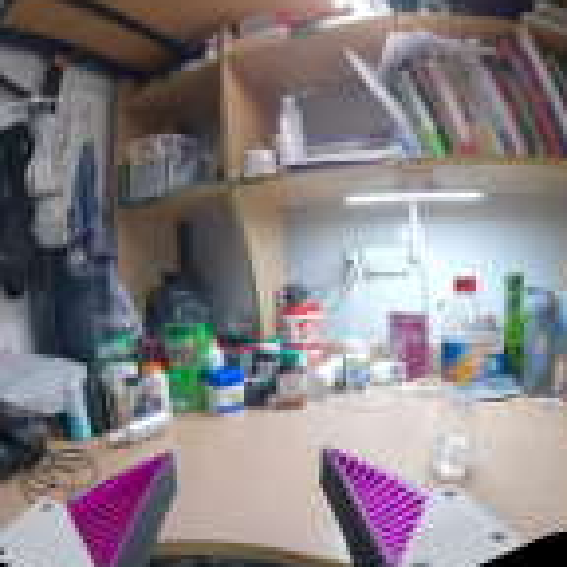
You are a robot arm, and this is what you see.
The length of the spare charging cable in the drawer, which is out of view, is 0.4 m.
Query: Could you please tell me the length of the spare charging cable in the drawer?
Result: The spare charging cable in the drawer is 0.4 m long.
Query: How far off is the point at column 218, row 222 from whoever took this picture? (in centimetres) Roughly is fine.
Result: 116
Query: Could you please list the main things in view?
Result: There are bottles, jars, books on a shelf, hanging clothes, a cable and two gripper fingers with purple ridged pads.
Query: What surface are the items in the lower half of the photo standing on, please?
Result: A light wood-toned desk.
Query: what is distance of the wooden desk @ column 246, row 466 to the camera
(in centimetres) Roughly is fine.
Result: 43
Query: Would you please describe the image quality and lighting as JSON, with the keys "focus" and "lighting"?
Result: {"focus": "somewhat blurry", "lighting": "indoor artificial light"}
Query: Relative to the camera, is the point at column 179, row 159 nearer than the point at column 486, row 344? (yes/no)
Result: No.
